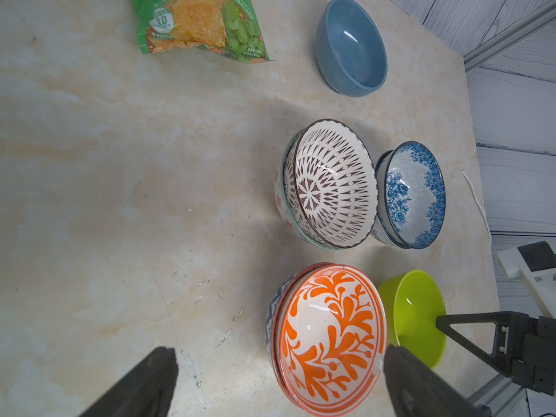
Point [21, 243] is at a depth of 0.149 m.
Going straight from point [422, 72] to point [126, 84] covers 0.561 m.
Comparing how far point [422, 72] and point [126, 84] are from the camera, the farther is point [422, 72].
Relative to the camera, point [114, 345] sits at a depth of 0.166 m.
